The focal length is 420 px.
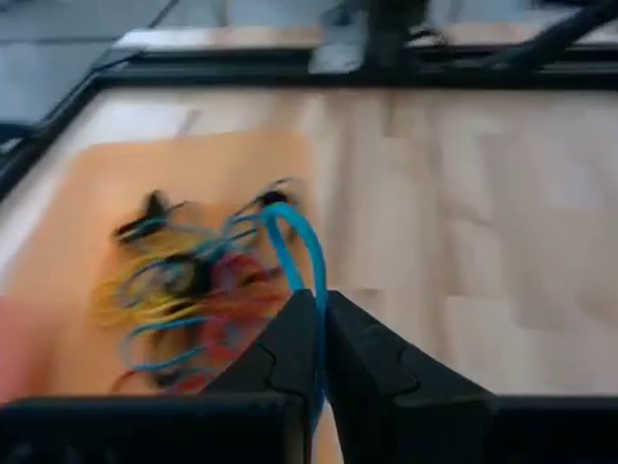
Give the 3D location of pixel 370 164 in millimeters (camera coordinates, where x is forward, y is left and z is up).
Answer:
(397, -57, 63)

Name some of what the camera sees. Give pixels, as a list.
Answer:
- blue rubber band (300, 251)

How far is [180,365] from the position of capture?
0.26 metres

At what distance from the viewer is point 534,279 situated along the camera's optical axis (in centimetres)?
30.3

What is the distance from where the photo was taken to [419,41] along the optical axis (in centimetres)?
50.7

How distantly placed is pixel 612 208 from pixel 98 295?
0.41 m

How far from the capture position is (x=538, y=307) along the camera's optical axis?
11.29 inches

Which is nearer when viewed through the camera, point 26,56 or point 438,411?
point 438,411

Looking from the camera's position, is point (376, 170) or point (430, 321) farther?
point (376, 170)

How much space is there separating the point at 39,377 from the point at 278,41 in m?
0.49

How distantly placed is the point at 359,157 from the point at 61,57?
3059 millimetres

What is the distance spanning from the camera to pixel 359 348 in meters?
0.07

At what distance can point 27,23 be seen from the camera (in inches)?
121.63

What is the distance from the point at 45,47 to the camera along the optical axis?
2.81 meters

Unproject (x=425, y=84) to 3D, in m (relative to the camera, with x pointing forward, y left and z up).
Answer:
(0.480, -0.130, 0.166)

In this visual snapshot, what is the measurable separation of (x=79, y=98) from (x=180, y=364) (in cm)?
39.4

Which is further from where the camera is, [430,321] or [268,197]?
[268,197]

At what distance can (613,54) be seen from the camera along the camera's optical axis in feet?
1.55
